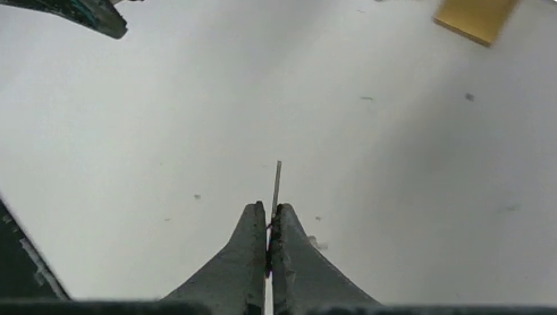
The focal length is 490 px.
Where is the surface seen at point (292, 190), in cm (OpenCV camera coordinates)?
(1.1, 2.8, 40.6)

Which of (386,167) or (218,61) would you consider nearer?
(386,167)

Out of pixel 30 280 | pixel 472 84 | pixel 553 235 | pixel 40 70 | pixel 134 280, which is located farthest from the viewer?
pixel 40 70

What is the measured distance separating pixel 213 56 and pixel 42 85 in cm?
19.4

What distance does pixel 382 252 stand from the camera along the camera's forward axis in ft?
1.226

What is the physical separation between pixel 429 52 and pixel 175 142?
9.22 inches

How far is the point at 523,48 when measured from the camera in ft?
1.253

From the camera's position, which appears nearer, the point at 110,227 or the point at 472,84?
the point at 472,84

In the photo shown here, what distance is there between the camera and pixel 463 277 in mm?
354

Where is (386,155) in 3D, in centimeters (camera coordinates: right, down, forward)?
(8.6, -0.1, 39.1)

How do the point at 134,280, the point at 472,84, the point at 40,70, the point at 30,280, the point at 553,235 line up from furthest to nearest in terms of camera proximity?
the point at 40,70 > the point at 30,280 > the point at 134,280 > the point at 472,84 > the point at 553,235

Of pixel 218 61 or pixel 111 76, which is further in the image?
pixel 111 76

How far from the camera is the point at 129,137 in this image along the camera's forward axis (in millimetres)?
463

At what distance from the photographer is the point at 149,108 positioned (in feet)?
1.526

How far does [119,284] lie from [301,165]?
0.191 m

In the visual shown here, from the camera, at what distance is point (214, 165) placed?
431 mm

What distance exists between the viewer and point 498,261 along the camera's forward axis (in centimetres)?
35.0

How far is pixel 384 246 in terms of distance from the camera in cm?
37.5

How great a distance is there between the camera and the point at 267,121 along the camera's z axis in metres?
0.427

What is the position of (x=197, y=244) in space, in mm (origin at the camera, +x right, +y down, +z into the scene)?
(-69, 74, 418)

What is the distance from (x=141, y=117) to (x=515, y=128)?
324 mm

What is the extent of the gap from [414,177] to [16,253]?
0.374m

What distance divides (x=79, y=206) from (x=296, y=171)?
211 mm
